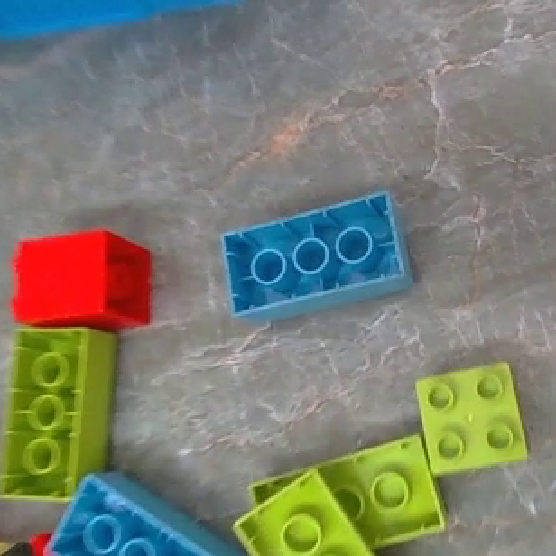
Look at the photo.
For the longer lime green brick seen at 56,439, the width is 3.8 centimetres.
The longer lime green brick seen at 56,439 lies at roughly 26.3 centimetres from the camera.
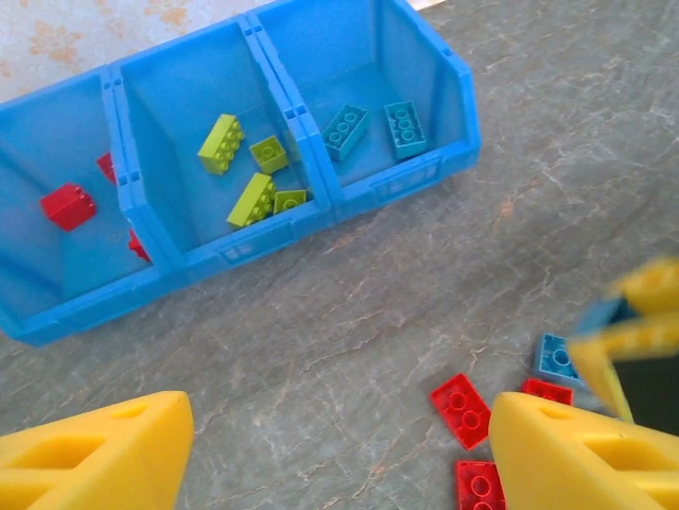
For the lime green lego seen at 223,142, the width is 3.4 centimetres.
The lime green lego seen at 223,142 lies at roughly 46.8 centimetres from the camera.
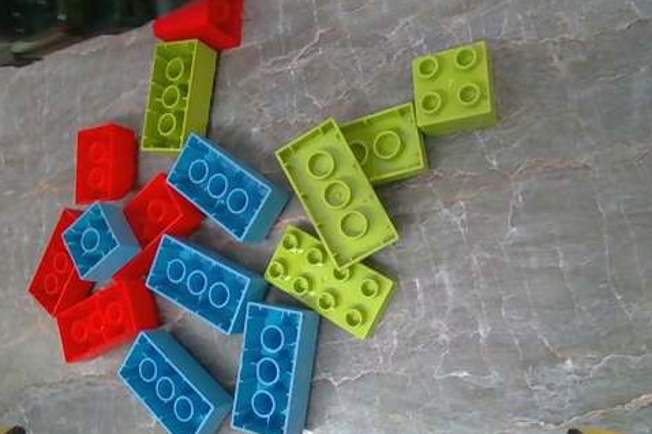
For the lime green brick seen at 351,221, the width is 3.2 centimetres.
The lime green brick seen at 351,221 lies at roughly 24.8 centimetres from the camera.
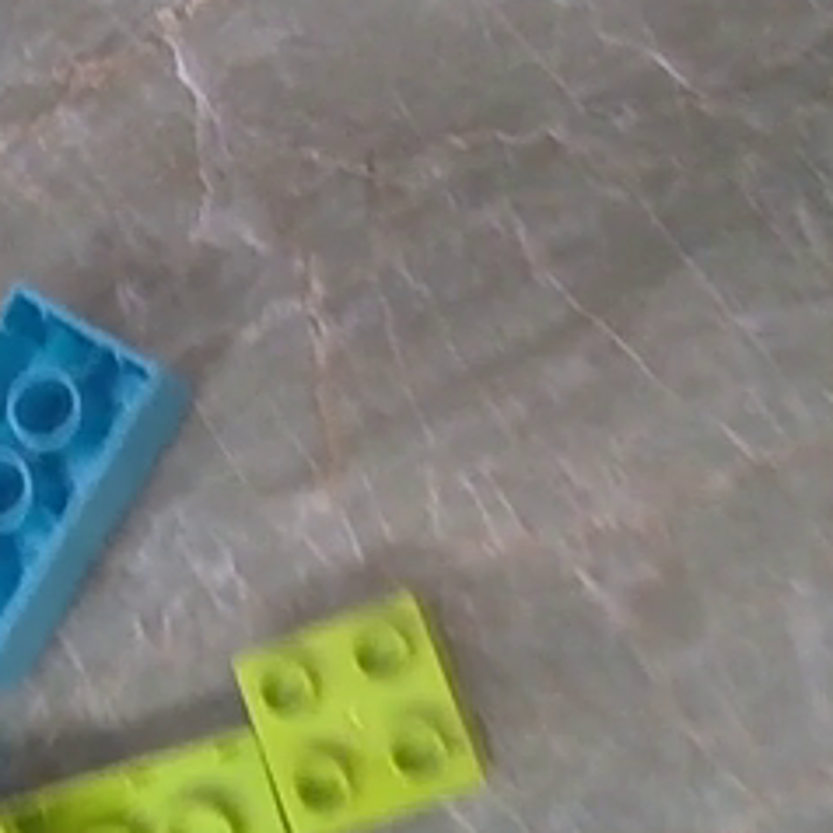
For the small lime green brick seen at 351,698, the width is 3.2 centimetres.
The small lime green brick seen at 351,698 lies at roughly 21.7 centimetres from the camera.
